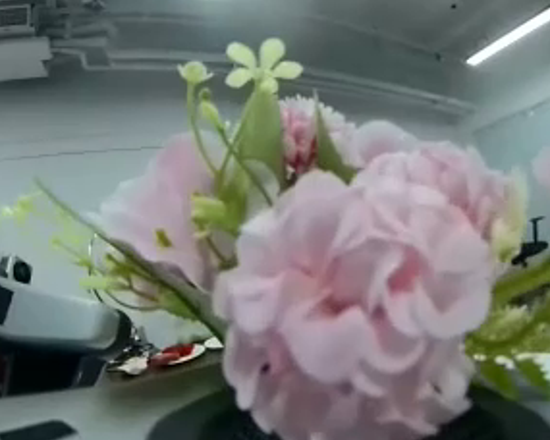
Give the depth of the spot at <188, 336> relative to the camera.
A. 31.9 ft B. 14.6 ft C. 3.1 ft D. 6.7 ft
Answer:
C
Give the depth of the spot at <464, 120> relative to the camera.
A. 4.9 ft B. 8.0 ft C. 13.1 ft D. 3.0 ft
Answer:
C
Give the depth of the spot at <487, 51> relative to the camera.
A. 21.6 ft B. 7.8 ft C. 4.7 ft D. 13.0 ft
Answer:
B
Give the depth of the spot at <184, 6> relative to the camera.
A. 4.0 ft B. 8.1 ft
Answer:
B
